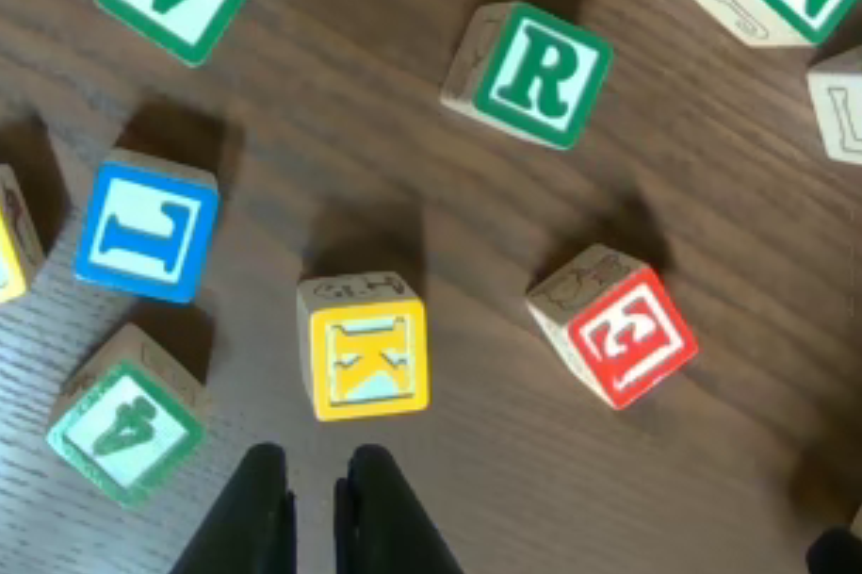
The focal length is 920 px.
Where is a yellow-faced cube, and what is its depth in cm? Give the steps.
Pixel: (363, 315)
Opposite edges: (357, 274), (371, 418)
Size in the image = sqrt((371 - 357)^2 + (418 - 274)^2) = 145 px
Physical size ≈ 3.8 cm
Distance = focal length * physical size / size in the image = 920 * 3.8 / 145 = 24.1 cm
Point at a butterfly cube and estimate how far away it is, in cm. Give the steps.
Pixel: (128, 411)
Opposite edges: (77, 469), (181, 365)
Size in the image = sqrt((181 - 77)^2 + (469 - 365)^2) = 147 px
Physical size ≈ 3.7 cm
Distance = focal length * physical size / size in the image = 920 * 3.7 / 147 = 23.2 cm
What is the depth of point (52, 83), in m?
0.25
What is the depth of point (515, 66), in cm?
23.3
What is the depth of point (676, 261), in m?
0.28
